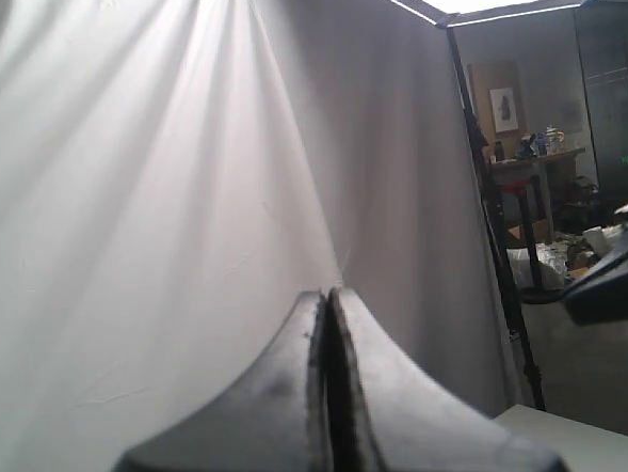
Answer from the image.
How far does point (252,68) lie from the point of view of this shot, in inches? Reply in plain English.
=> From where the picture was taken, point (252,68) is about 35.7 inches away.
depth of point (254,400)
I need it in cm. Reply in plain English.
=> In camera coordinates, point (254,400) has a depth of 7.5 centimetres.
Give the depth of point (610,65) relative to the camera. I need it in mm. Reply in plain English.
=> The depth of point (610,65) is 3427 millimetres.
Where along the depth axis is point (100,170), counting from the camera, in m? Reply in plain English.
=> The distance between the lens and point (100,170) is 0.782 metres.
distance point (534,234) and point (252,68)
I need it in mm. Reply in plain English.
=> Measured point to point, point (534,234) and point (252,68) are 2633 millimetres apart.
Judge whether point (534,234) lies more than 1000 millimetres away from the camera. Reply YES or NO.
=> YES
